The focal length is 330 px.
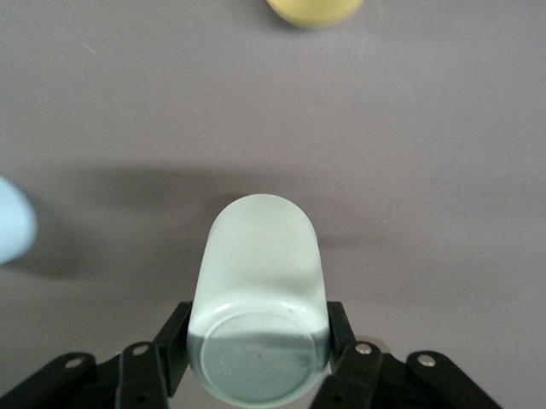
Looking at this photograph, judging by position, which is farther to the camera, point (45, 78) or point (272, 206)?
point (45, 78)

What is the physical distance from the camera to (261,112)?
0.228 m

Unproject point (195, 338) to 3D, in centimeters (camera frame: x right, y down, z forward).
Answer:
(-2.9, 4.9, 12.0)

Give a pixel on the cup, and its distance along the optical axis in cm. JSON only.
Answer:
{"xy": [261, 272], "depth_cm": 12.9}

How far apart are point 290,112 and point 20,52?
0.178 meters

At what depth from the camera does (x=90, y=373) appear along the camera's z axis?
104 millimetres

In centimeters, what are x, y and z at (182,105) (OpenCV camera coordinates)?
(-6.3, -6.9, 22.4)

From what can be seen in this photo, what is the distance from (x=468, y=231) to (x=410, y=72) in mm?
133

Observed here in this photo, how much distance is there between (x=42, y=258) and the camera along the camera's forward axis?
0.251 m

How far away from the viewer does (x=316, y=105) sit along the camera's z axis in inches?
8.98

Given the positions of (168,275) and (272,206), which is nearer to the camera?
(272,206)

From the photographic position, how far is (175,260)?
256 millimetres

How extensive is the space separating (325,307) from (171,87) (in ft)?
0.572

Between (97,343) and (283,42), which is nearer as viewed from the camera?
(283,42)

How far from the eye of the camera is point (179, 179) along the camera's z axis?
0.238 m

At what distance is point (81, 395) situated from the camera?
10.0 cm

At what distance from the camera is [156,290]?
0.864 ft

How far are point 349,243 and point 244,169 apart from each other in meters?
0.100
